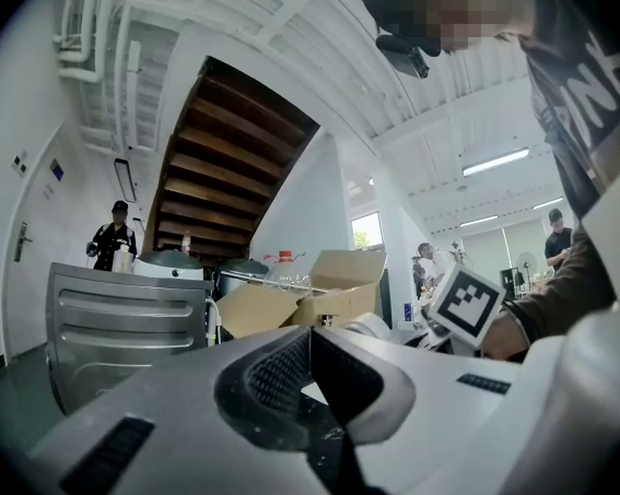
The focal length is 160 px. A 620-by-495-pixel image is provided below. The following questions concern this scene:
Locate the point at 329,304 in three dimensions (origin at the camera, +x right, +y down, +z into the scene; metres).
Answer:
(0.080, 0.229, 0.642)

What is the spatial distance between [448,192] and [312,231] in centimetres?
303.4

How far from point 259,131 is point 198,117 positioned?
0.602 metres

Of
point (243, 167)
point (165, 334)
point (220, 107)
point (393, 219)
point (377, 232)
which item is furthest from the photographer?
point (377, 232)

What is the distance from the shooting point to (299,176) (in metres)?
1.859

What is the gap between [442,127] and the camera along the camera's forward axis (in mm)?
1489

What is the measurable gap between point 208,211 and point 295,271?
1653mm

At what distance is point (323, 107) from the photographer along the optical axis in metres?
1.236

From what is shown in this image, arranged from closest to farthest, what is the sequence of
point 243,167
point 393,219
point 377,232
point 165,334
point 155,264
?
point 165,334, point 155,264, point 243,167, point 393,219, point 377,232

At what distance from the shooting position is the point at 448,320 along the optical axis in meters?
0.139

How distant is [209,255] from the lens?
7.124 ft

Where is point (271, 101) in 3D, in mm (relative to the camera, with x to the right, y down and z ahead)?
(-363, -1416, 1254)

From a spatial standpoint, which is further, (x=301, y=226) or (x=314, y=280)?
(x=301, y=226)

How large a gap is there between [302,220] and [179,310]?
1.432 meters

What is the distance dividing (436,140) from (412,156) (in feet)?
1.421

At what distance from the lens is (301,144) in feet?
5.509

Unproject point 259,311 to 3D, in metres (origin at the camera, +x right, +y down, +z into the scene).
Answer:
(-0.180, 0.233, 0.557)

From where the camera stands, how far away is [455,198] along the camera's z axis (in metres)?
3.012

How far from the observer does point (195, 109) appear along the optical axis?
3.228 ft

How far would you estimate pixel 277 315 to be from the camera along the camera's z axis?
51.2 centimetres

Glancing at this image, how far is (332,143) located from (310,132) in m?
0.284

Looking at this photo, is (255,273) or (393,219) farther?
(393,219)
